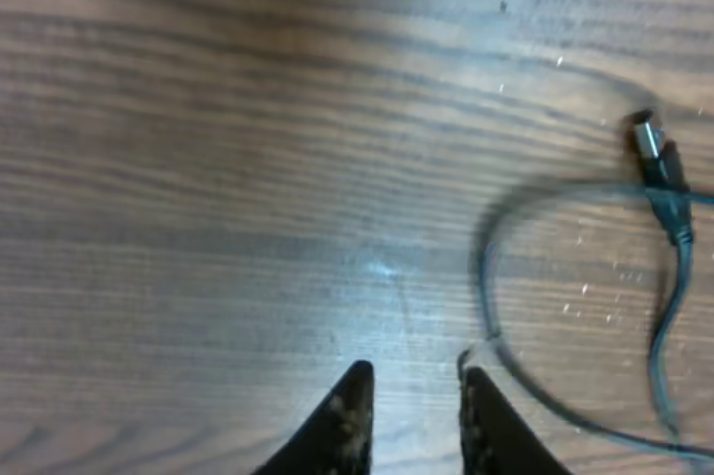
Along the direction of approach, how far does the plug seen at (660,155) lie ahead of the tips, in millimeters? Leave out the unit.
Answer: 80
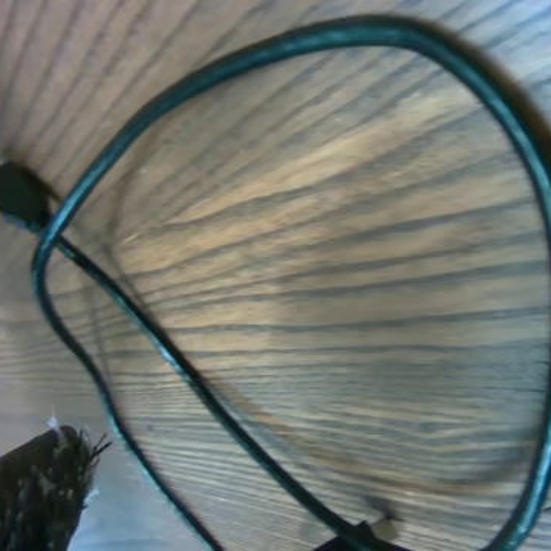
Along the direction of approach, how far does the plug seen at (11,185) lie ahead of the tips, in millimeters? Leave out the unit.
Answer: 102
